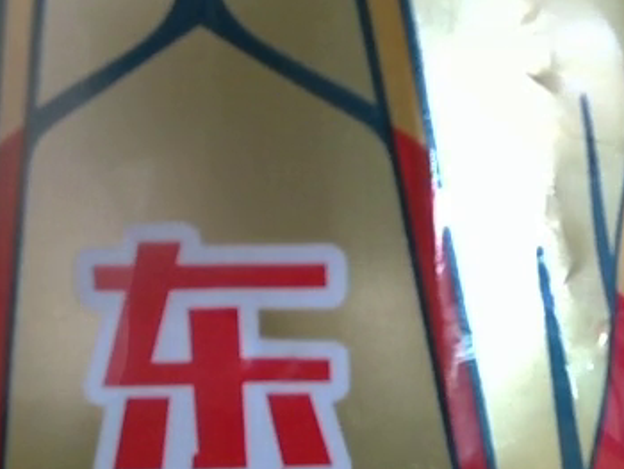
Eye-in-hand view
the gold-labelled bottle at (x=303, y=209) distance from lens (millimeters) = 53
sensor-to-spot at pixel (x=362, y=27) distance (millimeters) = 53
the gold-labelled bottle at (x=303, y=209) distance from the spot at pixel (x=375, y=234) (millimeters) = 6
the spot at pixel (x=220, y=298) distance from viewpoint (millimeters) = 53
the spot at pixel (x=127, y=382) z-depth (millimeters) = 53
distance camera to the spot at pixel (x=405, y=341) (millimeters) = 54
